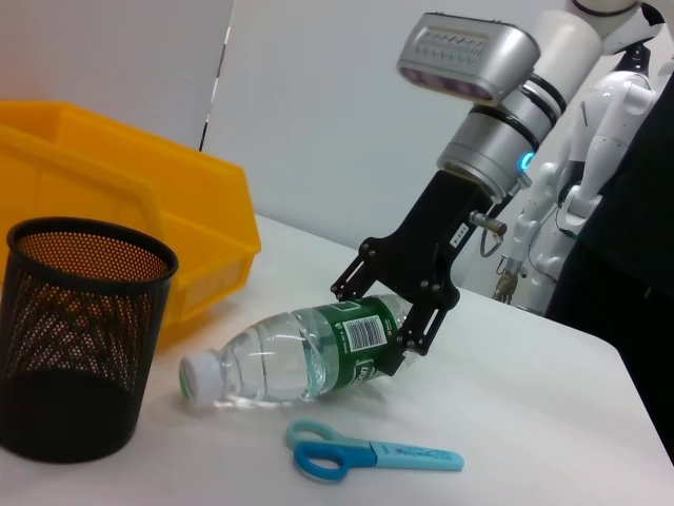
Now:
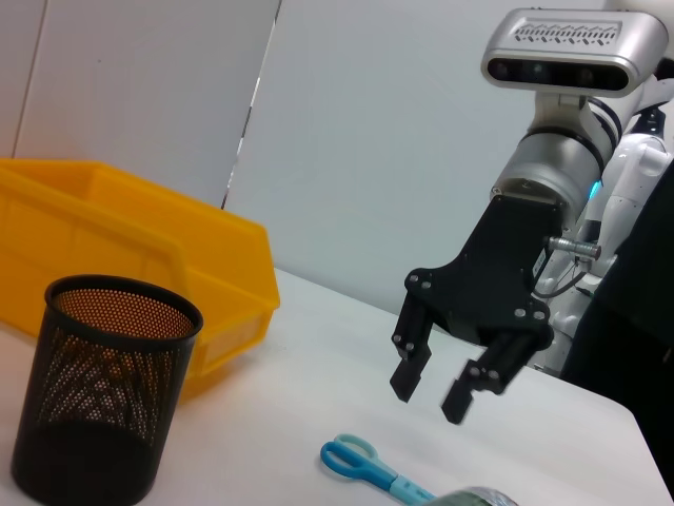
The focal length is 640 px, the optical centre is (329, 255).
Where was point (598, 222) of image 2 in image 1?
[582, 163]
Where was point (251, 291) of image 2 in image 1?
[230, 235]
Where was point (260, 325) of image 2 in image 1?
[241, 269]
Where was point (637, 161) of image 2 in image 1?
[621, 100]
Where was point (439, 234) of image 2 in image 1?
[423, 175]
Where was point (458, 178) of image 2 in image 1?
[442, 116]
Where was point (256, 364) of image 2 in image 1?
[238, 309]
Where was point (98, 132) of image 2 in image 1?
[62, 70]
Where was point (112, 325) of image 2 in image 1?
[83, 270]
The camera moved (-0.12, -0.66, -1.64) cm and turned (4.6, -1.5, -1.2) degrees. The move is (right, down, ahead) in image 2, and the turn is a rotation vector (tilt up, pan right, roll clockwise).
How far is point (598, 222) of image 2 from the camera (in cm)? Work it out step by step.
Match in image 1: (582, 163)
Lens distortion: small
With the camera's turn undone = (582, 163) rotated by (-4.6, 1.5, 1.2) degrees = (601, 220)
Disparity in x = 601 - 598 = 3 px, too small to triangulate
Depth by eye: about 202.8 cm
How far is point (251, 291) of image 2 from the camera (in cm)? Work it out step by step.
Match in image 1: (230, 235)
Lens distortion: small
With the camera's turn undone = (230, 235) rotated by (-4.6, 1.5, 1.2) degrees = (247, 285)
Disparity in y = 285 - 291 = -6 px, too small to triangulate
Depth by eye: about 56.9 cm
